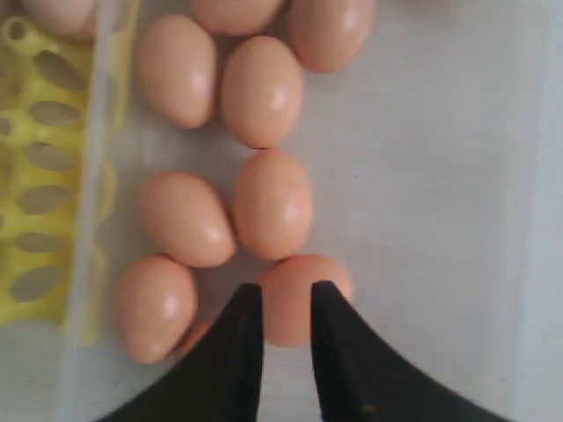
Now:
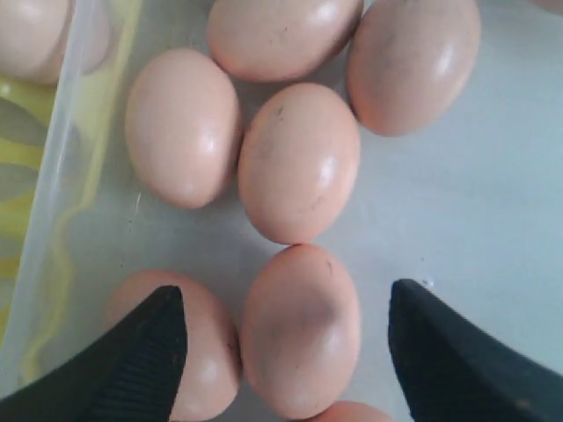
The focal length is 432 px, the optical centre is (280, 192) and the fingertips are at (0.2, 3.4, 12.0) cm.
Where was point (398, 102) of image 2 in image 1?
[322, 47]
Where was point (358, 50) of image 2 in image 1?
[294, 12]
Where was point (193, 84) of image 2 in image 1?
[184, 39]
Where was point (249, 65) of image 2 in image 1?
[221, 26]
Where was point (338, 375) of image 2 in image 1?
[298, 234]
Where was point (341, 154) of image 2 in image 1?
[288, 83]
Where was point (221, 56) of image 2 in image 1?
[201, 20]
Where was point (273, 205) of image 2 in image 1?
[245, 120]
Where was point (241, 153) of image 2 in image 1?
[221, 89]
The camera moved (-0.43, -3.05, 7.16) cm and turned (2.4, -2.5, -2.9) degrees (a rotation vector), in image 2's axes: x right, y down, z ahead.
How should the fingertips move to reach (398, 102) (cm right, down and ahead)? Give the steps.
In image 1: (322, 47)
Lens distortion: small
Without the rotation = (322, 47) rotated by (-2.4, 2.5, 2.9) degrees = (347, 69)
Parallax in x = 347 − 398 = -51 px
Pixels from centre = 347 − 280 = 67 px
Depth = (focal length × move right − pixels from centre × move ahead) / parallax = (432 × (-0.43) − 67 × 7.16) / (-51) = (-185.76 − 479.72) / (-51) = -665.48 / (-51) = 13.0 cm
Right of the camera = (x − centre x) × depth / focal length = (398 − 280) × 13.0 / 432 = 3.6 cm
Down from the camera = (y − centre y) × depth / focal length = (102 − 192) × 13.0 / 432 = -2.7 cm
Offset = (right, down, depth) − fingertips = (3.6, -2.7, 13.0) − (0.2, 3.4, 12.0) = (3.4, -6.1, 1.0) cm
Would closing now pinch that exact spot? no
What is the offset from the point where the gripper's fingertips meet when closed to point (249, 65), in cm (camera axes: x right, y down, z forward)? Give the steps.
In image 1: (221, 26)
Lens distortion: small
Without the rotation = (221, 26) rotated by (-2.4, 2.5, 2.9) degrees = (249, 45)
Parallax in y = 45 − 65 = -20 px
Pixels from centre = 45 − 192 = -147 px
Depth = (focal length × move down − pixels from centre × move ahead) / parallax = (432 × (-3.05) − (-147) × 7.16) / (-20) = (-1317.6 − (-1052.52)) / (-20) = -265.08 / (-20) = 13.3 cm
Right of the camera = (x − centre x) × depth / focal length = (249 − 280) × 13.3 / 432 = -1.0 cm
Down from the camera = (y − centre y) × depth / focal length = (65 − 192) × 13.3 / 432 = -3.9 cm
Offset = (right, down, depth) − fingertips = (-1.0, -3.9, 13.3) − (0.2, 3.4, 12.0) = (-1.2, -7.3, 1.3) cm
Would closing now pinch that exact spot? no
